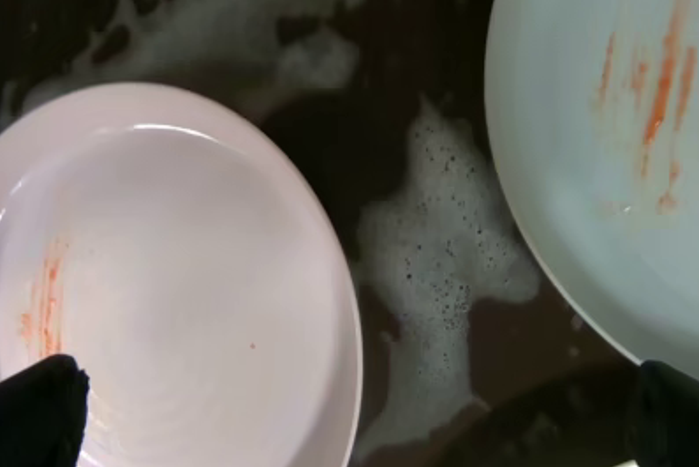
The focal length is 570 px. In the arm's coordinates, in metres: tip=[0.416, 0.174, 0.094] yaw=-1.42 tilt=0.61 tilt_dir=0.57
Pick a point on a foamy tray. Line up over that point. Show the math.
Foamy tray: at (286, 0)
Where the gripper would land: (436, 320)
Error right in the image: about -0.055 m
Error up in the image: about 0.116 m
Image right, in the arm's axes = (cos(yaw), sin(yaw)) = (cos(-1.42), sin(-1.42)) = (0.150, -0.989)
Image up, in the arm's axes = (-sin(yaw), cos(yaw)) = (0.989, 0.150)
Move = error right * image right + error up * image up = -0.055 * (0.150, -0.989) + 0.116 * (0.989, 0.150) = (0.106, 0.072) m
Goal = tip + move = (0.416, 0.174) + (0.106, 0.072) = (0.522, 0.246) m
Distance to move = sqrt(0.106^2 + 0.072^2) = 0.128 m
Lined up already (within 0.02 m)? 0.128 >= 0.02, so no
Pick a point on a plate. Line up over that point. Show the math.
Plate: at (134, 251)
Where the gripper would land: (436, 320)
Error right in the image: about -0.117 m
Error up in the image: about 0.021 m
Image right, in the arm's axes = (cos(yaw), sin(yaw)) = (cos(-1.42), sin(-1.42)) = (0.150, -0.989)
Image up, in the arm's axes = (-sin(yaw), cos(yaw)) = (0.989, 0.150)
Move = error right * image right + error up * image up = -0.117 * (0.150, -0.989) + 0.021 * (0.989, 0.150) = (0.003, 0.119) m
Goal = tip + move = (0.416, 0.174) + (0.003, 0.119) = (0.419, 0.293) m
Distance to move = sqrt(0.003^2 + 0.119^2) = 0.119 m
Lined up already (within 0.02 m)? 0.119 >= 0.02, so no
